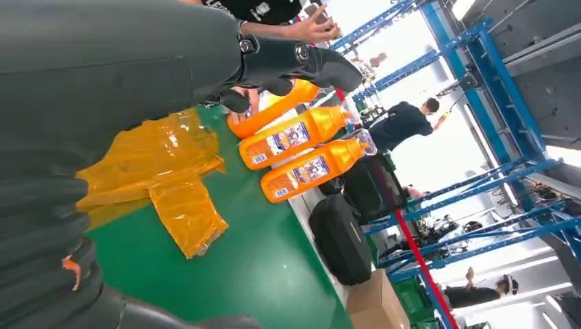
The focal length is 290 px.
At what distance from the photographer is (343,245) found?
91.0 centimetres

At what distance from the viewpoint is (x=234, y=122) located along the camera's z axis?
2.485 feet
